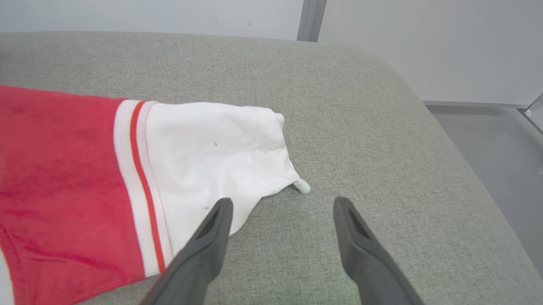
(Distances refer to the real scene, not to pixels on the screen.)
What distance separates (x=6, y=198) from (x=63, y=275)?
57 millimetres

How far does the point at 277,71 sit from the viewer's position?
0.974 ft

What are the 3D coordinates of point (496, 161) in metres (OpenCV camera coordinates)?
(0.737, 0.029, 0.779)

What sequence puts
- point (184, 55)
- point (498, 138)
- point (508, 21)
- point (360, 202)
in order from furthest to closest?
point (498, 138)
point (508, 21)
point (184, 55)
point (360, 202)

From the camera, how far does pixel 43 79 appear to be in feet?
0.749

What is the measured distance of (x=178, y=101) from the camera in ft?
0.758

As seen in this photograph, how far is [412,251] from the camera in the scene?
0.180 meters

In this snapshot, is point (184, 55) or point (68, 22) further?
point (68, 22)

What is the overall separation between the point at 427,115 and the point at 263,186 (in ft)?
0.806

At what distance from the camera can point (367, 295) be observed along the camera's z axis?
0.068 meters

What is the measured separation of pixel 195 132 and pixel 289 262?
104 mm

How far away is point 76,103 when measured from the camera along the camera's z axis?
14.4 cm

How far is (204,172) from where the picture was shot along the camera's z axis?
0.547 feet

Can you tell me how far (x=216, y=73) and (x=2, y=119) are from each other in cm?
17.9

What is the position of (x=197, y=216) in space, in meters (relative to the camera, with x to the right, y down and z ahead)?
(-0.048, 0.042, 0.160)

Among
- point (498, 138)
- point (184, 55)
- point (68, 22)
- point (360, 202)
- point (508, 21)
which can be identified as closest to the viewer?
point (360, 202)

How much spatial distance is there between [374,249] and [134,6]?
54.7cm

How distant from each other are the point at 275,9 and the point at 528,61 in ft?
2.727

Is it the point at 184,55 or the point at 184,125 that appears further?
the point at 184,55

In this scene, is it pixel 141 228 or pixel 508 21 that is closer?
pixel 141 228

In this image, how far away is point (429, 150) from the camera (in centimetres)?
25.8

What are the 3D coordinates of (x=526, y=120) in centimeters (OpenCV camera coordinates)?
(102.5, -13.1, 94.7)

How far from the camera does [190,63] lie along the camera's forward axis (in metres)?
0.279
